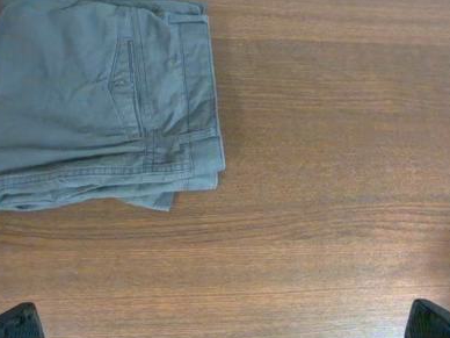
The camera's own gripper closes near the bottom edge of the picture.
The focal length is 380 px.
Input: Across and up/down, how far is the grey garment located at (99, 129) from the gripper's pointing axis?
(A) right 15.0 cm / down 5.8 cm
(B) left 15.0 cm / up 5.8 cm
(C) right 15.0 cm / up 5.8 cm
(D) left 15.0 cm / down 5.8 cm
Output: (D) left 15.0 cm / down 5.8 cm
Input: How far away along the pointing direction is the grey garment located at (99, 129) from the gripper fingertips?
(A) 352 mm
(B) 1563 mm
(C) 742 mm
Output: (A) 352 mm
